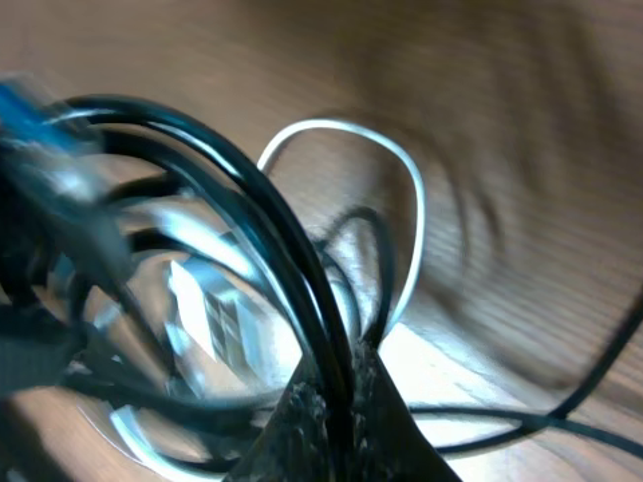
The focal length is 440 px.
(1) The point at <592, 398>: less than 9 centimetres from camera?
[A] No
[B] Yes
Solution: A
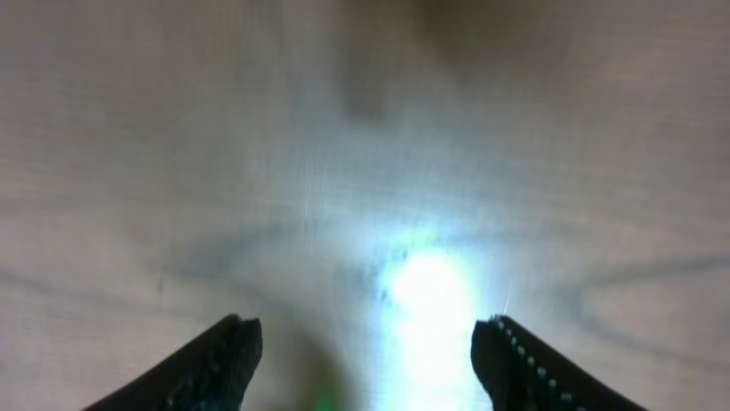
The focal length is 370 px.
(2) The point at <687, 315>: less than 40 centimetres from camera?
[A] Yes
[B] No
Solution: A
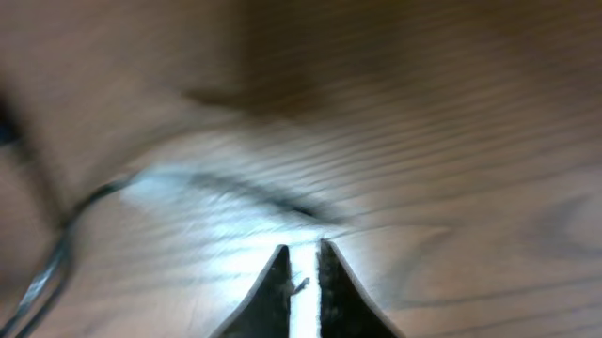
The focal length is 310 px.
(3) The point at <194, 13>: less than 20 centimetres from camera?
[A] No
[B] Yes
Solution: B
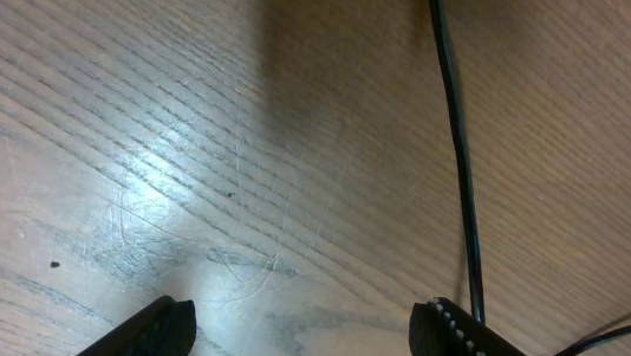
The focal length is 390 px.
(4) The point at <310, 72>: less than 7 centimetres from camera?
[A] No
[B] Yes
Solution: A
